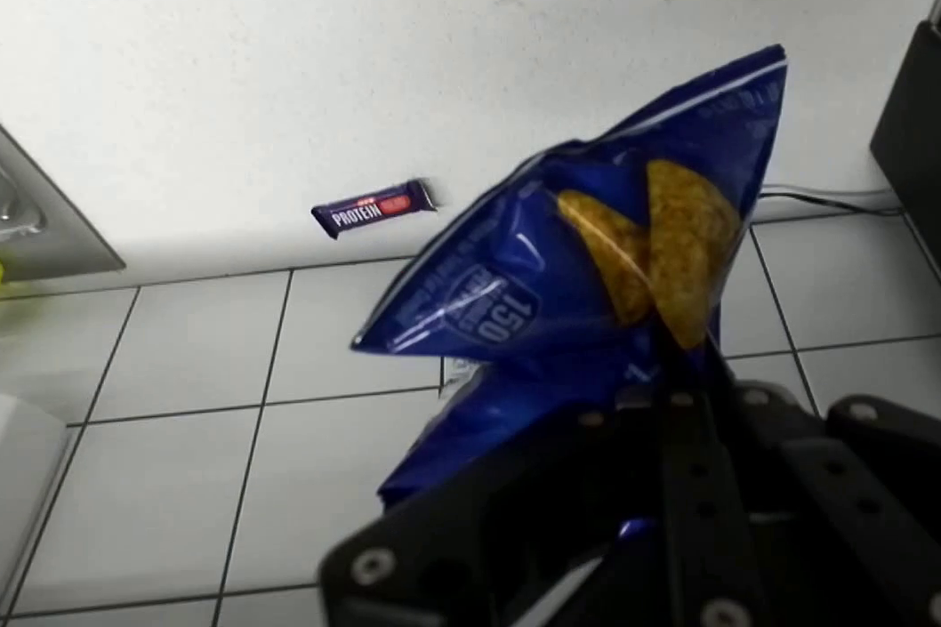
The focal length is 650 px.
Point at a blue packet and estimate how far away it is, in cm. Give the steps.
Location: (587, 252)
Endpoints: (545, 151), (633, 335)
Size in the image = √((633 − 545)² + (335 − 151)²) = 204 px
Real size ≈ 4.8 cm
Depth = focal length × real size ÷ size in the image = 650 × 4.8 ÷ 204 = 15.3 cm
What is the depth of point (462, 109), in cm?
68.4
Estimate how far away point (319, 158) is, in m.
0.719
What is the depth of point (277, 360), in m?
0.776
